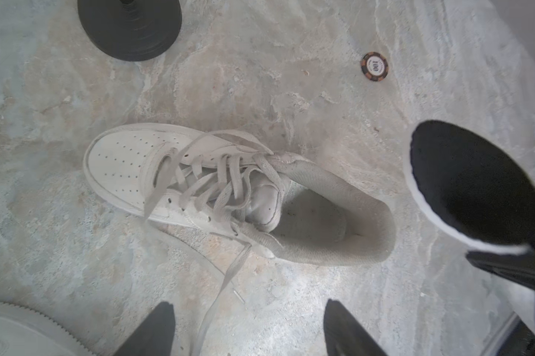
Someone facing the camera is told to glance toward the microphone stand @ (129, 9). With 12 o'clock straight ahead, should they glance nearer 9 o'clock or 3 o'clock?

3 o'clock

Relative to the poker chip @ (374, 67), is steering to the left a move away from or toward it?

away from

